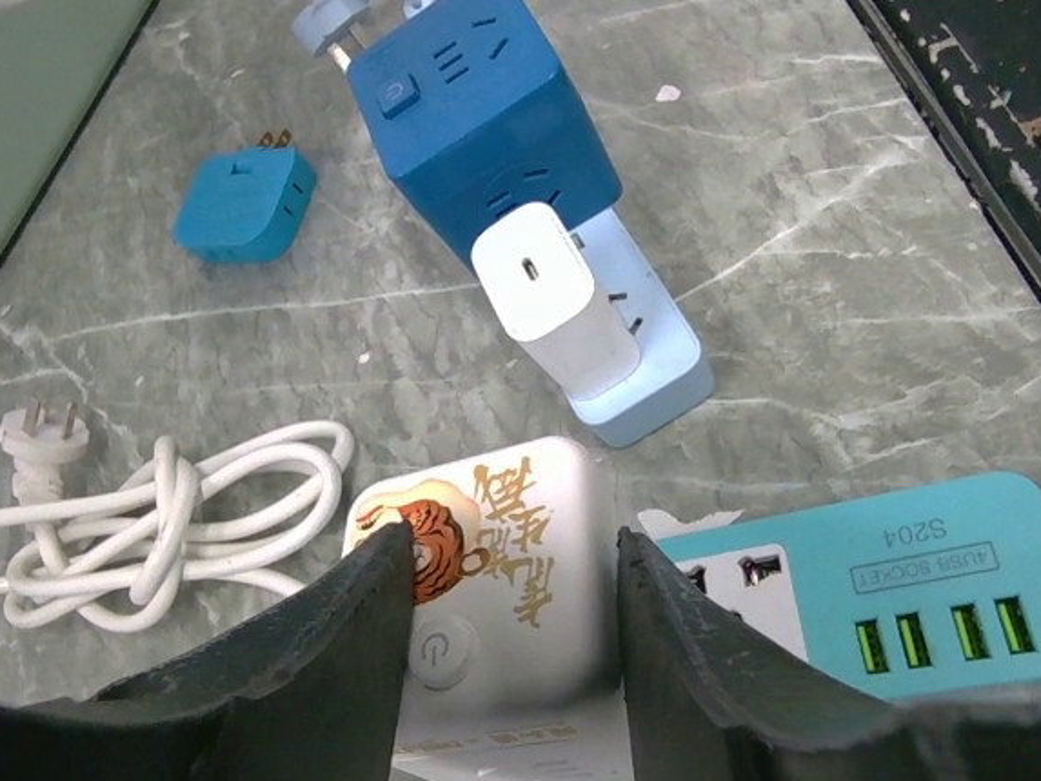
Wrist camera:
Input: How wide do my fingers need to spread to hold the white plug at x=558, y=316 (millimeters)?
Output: 27
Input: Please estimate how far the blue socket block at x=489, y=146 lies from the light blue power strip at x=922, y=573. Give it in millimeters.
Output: 164
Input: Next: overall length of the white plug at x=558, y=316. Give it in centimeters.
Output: 5.9
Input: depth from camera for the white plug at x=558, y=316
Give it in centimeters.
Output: 20.8
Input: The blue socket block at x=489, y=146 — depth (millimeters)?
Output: 227
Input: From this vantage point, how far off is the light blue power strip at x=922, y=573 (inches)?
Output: 7.4
